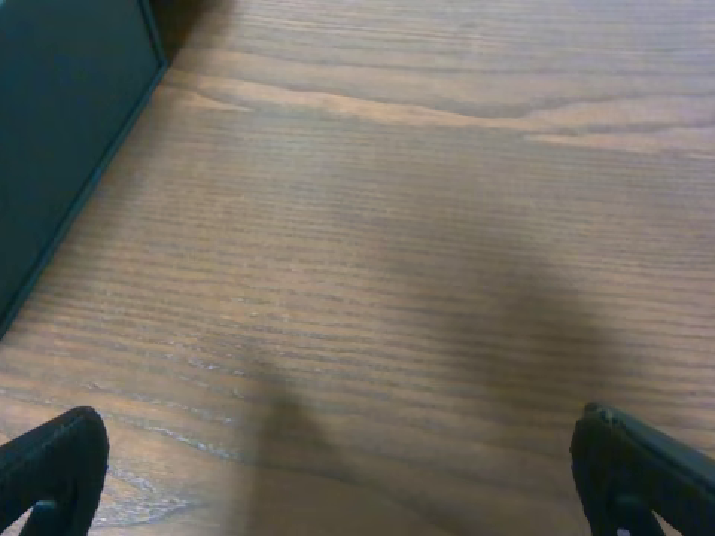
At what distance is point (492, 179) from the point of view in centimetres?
22.3

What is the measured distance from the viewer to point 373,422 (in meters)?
0.16

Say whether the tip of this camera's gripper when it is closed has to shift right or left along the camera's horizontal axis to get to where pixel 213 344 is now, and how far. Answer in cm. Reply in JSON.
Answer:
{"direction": "left", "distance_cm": 4.7}

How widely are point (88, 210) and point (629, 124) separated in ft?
0.86

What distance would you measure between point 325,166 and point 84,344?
0.12 metres

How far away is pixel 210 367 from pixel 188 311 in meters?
0.03

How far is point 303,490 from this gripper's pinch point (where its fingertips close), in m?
0.06

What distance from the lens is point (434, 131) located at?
23.9 centimetres

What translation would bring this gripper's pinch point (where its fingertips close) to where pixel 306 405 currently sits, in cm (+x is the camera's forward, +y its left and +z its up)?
(6.7, 1.3, -1.2)

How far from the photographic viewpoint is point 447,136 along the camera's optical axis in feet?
0.78

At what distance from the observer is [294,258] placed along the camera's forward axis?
19.5cm

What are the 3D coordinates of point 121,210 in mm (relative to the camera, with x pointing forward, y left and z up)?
(204, 103, 25)

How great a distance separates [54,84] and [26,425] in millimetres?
125

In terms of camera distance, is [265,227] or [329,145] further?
[329,145]

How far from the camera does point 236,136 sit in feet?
0.76

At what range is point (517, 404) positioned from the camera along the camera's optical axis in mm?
166

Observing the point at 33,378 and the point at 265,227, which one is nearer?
the point at 33,378

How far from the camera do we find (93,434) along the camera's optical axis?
88 mm

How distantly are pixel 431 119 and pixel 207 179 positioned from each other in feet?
0.37

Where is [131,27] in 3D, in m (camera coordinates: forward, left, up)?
(0.221, 0.107, 0.114)

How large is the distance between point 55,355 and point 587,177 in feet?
0.77

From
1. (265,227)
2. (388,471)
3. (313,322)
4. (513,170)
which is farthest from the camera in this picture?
(513,170)

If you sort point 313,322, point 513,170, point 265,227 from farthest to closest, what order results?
point 513,170 → point 265,227 → point 313,322

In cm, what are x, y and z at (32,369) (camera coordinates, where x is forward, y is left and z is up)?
(16.4, 11.4, -3.6)

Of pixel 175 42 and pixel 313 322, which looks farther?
pixel 175 42

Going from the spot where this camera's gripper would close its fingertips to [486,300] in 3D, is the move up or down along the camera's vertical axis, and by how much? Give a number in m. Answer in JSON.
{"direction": "up", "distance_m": 0.022}

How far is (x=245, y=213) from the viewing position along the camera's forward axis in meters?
0.21
